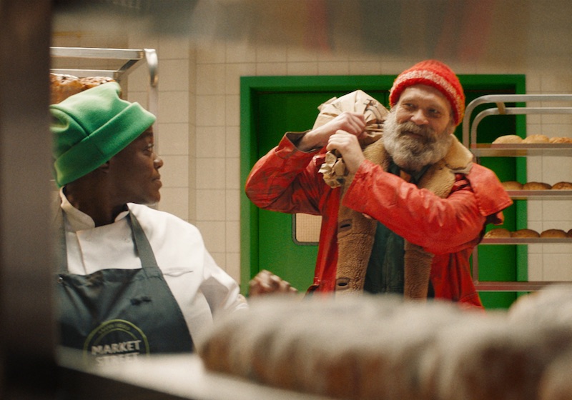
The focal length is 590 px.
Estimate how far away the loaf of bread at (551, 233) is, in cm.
298.8
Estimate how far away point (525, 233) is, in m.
3.03
